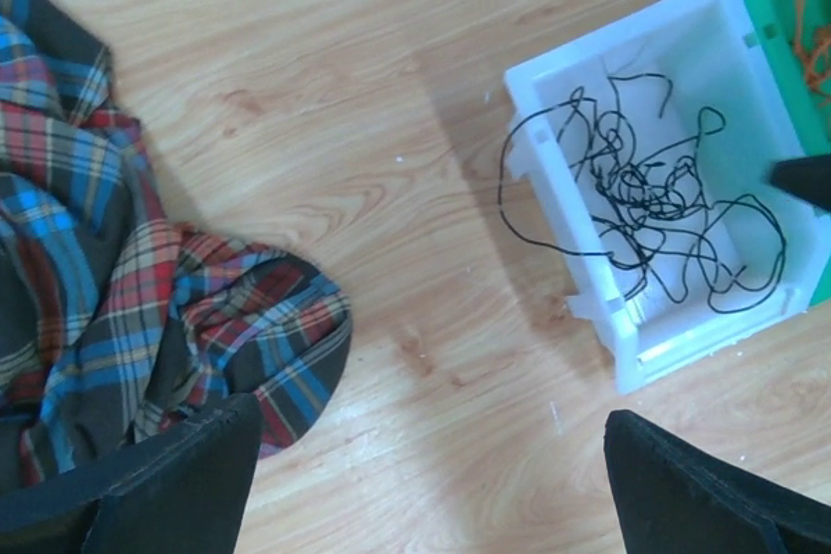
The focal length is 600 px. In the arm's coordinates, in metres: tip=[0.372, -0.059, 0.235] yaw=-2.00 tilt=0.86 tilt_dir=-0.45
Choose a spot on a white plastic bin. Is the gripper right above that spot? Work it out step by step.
White plastic bin: pixel (686, 40)
Going straight down, the gripper lands at: (428, 363)
Gap right in the picture ≈ 0.134 m
Gap up in the picture ≈ 0.176 m
Picture right, in the arm's axes = (cos(yaw), sin(yaw)) = (cos(-2.00), sin(-2.00)) = (-0.416, -0.909)
Picture up, in the arm's axes = (-sin(yaw), cos(yaw)) = (0.909, -0.416)
Move = gap right * picture right + gap up * picture up = 0.134 * (-0.416, -0.909) + 0.176 * (0.909, -0.416) = (0.104, -0.195) m
Target = tip + move = (0.372, -0.059) + (0.104, -0.195) = (0.476, -0.254) m
Distance to move = sqrt(0.104^2 + (-0.195)^2) = 0.221 m
Lined up (within 0.02 m)? 0.221 >= 0.02, so no
